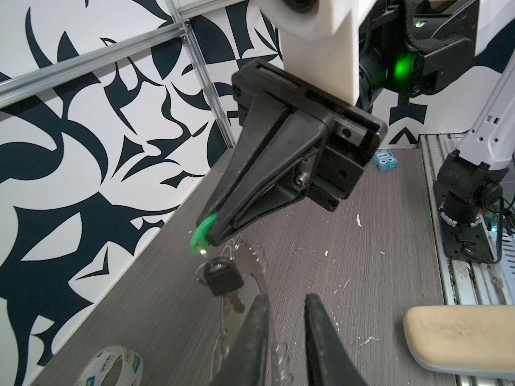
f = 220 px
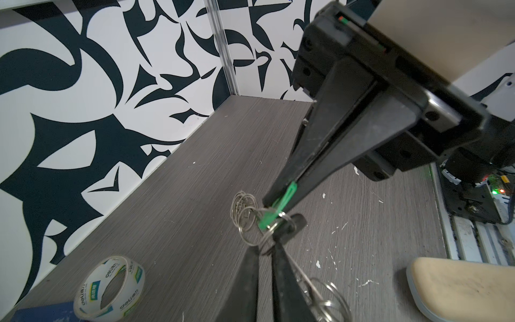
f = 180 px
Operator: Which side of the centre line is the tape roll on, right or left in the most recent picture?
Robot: Left
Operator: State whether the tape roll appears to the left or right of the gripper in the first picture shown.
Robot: Left
